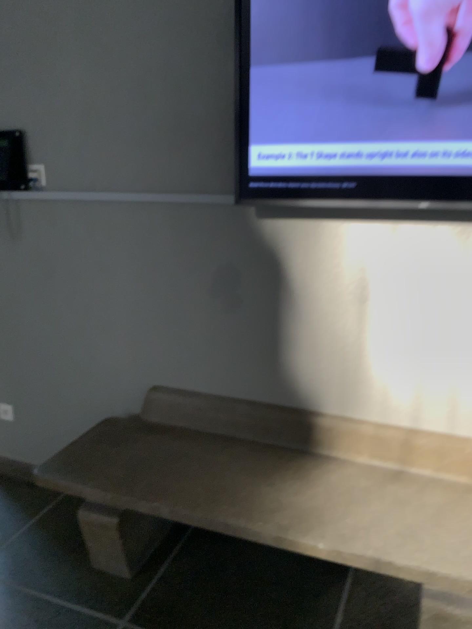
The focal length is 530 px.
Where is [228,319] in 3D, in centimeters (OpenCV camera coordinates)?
(-3, 3, 211)

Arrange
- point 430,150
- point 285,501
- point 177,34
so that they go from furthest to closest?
point 177,34
point 285,501
point 430,150

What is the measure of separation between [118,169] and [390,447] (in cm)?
150

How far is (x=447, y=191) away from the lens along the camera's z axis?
63.6 inches

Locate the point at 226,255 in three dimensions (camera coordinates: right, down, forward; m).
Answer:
(-0.04, -0.22, 2.04)

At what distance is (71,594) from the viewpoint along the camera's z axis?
196 cm

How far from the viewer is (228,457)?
2020 mm

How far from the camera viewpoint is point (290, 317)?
2006mm

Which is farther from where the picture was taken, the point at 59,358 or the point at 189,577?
the point at 59,358

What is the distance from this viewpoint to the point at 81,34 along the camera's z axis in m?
2.03

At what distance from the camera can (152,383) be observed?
2.32 m

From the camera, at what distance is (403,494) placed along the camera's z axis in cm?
177

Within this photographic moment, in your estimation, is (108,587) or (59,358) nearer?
(108,587)

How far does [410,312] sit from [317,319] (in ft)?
1.09

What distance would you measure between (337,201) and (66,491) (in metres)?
1.38

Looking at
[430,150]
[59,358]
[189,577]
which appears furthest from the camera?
[59,358]

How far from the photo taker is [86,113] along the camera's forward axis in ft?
6.93

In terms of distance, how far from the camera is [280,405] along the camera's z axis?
6.90 feet

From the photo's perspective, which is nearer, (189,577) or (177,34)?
(177,34)

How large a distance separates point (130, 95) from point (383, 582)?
207 centimetres

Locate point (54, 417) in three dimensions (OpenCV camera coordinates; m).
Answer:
(-0.89, 0.51, 2.60)

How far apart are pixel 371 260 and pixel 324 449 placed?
2.42 feet

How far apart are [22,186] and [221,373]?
3.86 ft
